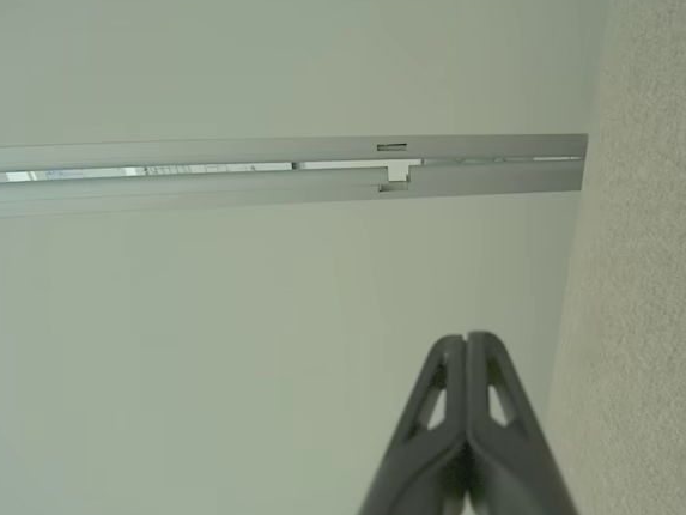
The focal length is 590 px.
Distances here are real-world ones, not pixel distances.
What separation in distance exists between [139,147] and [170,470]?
486 millimetres

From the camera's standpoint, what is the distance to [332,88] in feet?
2.029

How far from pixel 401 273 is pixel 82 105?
37.2 centimetres

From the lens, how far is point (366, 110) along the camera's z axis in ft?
2.060

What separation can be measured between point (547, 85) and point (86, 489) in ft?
2.790

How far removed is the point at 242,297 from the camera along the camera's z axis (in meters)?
0.737

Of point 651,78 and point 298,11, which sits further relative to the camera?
point 298,11

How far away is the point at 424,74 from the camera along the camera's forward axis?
23.94 inches

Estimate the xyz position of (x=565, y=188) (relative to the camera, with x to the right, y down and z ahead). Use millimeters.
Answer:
(253, -80, 651)

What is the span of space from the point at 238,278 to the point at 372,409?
0.860ft

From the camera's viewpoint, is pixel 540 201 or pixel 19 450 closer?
pixel 540 201

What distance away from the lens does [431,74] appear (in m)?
0.608

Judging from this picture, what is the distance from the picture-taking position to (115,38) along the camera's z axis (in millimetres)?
607

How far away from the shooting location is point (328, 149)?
64.6 cm

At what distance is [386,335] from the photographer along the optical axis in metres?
0.755

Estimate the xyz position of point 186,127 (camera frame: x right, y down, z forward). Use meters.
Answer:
(-0.157, -0.131, 0.648)

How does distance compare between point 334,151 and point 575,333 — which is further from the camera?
point 334,151
